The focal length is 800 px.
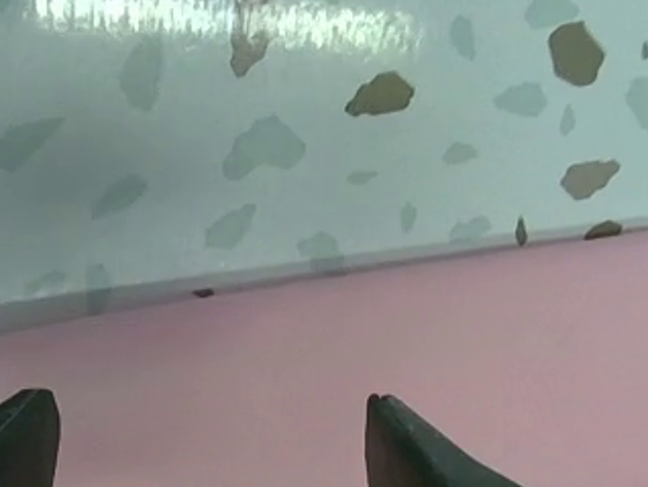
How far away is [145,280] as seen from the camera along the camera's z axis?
20.1cm

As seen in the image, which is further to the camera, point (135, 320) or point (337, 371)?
point (337, 371)

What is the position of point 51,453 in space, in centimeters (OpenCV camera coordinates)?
(-4.9, 3.8, 13.7)

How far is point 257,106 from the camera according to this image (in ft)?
0.66

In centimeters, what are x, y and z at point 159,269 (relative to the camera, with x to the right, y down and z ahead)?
(-4.3, 0.7, 20.2)

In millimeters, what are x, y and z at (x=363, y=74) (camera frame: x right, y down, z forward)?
(10, -44, 210)

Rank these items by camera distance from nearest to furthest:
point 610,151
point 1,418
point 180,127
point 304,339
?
point 1,418
point 180,127
point 304,339
point 610,151

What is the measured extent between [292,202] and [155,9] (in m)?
0.06

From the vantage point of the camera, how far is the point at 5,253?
0.18 meters

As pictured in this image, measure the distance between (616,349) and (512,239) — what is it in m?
0.07

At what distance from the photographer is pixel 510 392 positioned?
0.26m

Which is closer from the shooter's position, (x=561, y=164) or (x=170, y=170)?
(x=170, y=170)

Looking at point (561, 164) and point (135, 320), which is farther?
point (561, 164)

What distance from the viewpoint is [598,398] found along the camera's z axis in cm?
28.0

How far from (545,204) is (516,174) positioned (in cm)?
1.5

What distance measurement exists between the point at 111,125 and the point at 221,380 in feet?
0.25

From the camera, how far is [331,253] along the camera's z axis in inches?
8.70

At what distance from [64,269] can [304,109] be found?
7.3 cm

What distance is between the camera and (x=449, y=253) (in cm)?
23.7

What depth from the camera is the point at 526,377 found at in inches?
10.39

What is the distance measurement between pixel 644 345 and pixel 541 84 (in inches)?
4.16

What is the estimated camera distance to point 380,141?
0.713 feet

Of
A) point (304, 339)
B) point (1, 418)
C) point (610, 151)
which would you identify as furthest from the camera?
point (610, 151)
